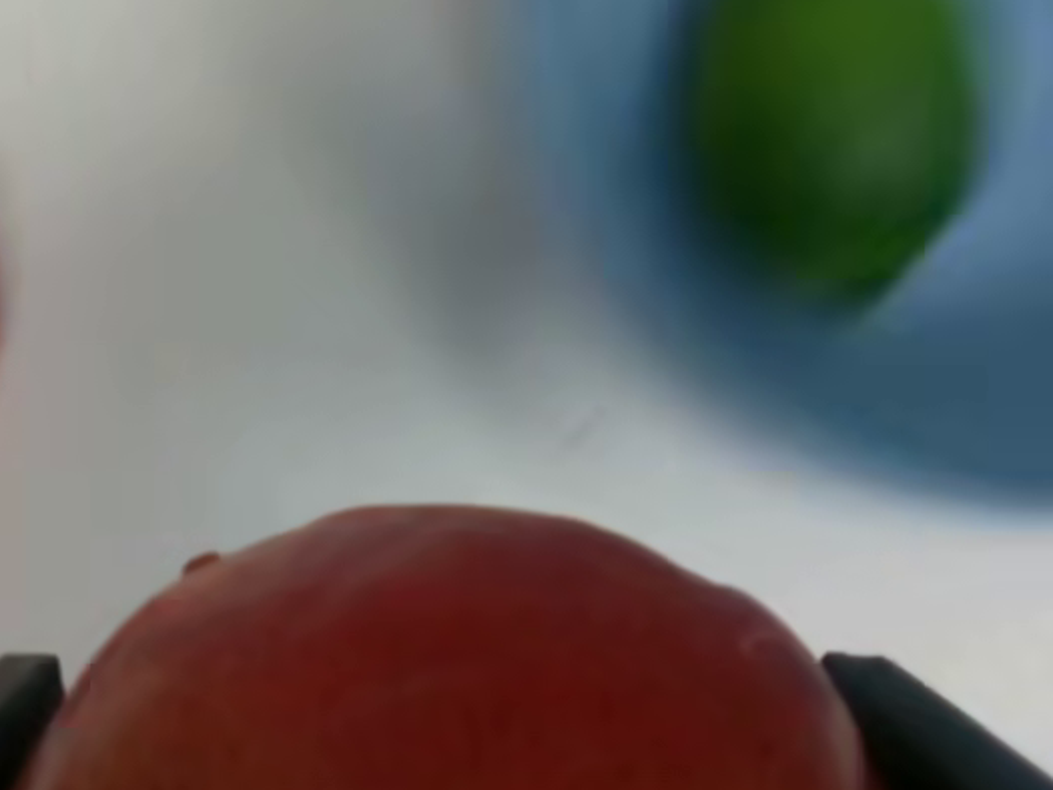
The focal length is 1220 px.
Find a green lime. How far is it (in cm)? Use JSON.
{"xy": [837, 107], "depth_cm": 26.6}
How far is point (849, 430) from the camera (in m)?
0.266
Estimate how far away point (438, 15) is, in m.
0.269
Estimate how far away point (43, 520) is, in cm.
25.6
